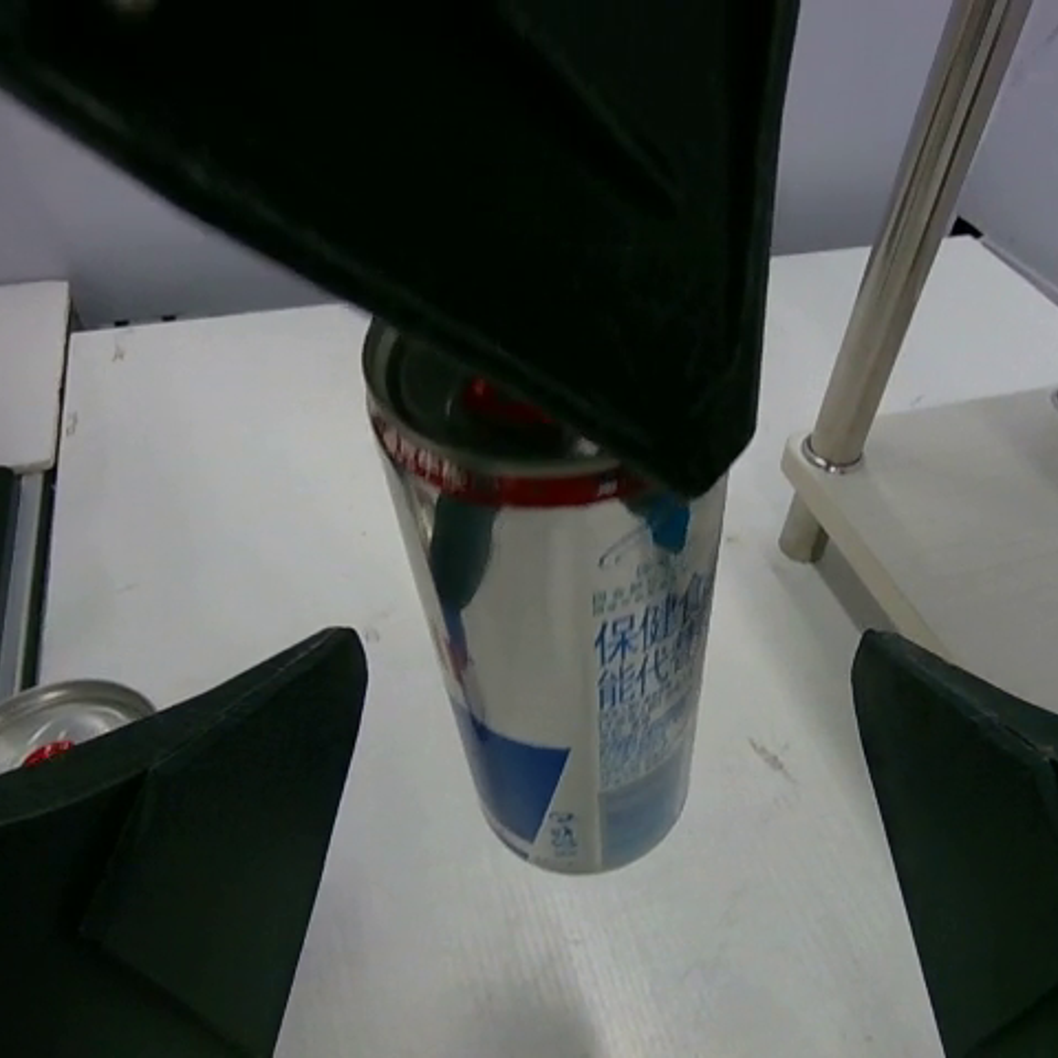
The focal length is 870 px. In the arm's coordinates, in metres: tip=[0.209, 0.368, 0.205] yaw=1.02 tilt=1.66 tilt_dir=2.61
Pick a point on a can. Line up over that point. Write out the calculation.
Can: pixel (565, 571)
Where the gripper would land: (545, 1023)
Offset right in the picture ≈ -0.008 m (measured in the arm's xy plane; from this camera angle, the point appears right of the landing spot)
Offset up in the picture ≈ -0.013 m (measured in the arm's xy plane; from this camera angle, the point appears above the landing spot)
Picture right, in the arm's axes = (cos(yaw), sin(yaw)) = (cos(1.02), sin(1.02)) = (0.523, 0.852)
Picture up, in the arm's axes = (-sin(yaw), cos(yaw)) = (-0.852, 0.523)
Move = offset right × picture right + offset up × picture up = -0.008 × (0.523, 0.852) + (-0.013) × (-0.852, 0.523) = (0.007, -0.014) m
Target = tip + move = (0.209, 0.368) + (0.007, -0.014) = (0.216, 0.354) m
Length of the move = √(0.007² + (-0.014)²) = 0.016 m
Lined up before the move (within 0.02 m)? 0.016 < 0.02, so yes
